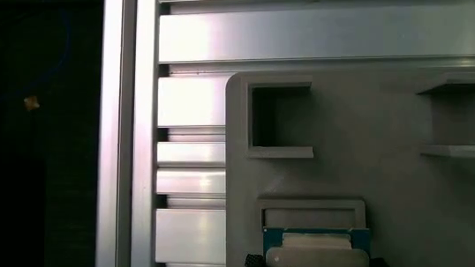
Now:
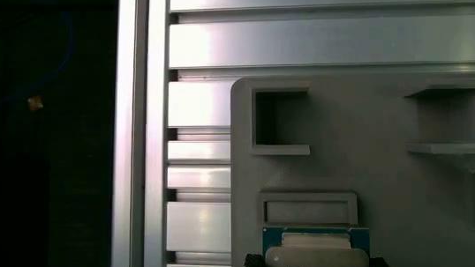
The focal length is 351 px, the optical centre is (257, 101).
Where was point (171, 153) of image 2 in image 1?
[161, 155]
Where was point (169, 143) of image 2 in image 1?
[159, 144]
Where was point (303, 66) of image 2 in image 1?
[305, 60]
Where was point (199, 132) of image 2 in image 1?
[191, 132]
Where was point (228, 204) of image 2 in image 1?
[222, 211]
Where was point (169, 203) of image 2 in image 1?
[158, 210]
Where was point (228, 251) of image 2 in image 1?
[222, 262]
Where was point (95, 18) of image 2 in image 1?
[93, 16]
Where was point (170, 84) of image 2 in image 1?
[160, 80]
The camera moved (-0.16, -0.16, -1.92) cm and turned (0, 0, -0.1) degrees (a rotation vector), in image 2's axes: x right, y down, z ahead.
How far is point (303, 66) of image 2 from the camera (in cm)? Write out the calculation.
Match in image 1: (305, 60)
Lens distortion: small
With the camera's turn undone = (305, 60) rotated by (0, 0, 0.1) degrees = (305, 60)
Disparity in y = 60 - 66 = -6 px, too small to triangulate
Estimated depth ≈ 23.0 cm
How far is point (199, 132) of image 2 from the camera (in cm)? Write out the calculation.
Match in image 1: (191, 132)
Lens distortion: small
With the camera's turn undone = (191, 132) rotated by (0, 0, 0.1) degrees = (191, 132)
Disparity in x = 191 - 199 = -8 px, too small to triangulate
Estimated depth ≈ 23.1 cm
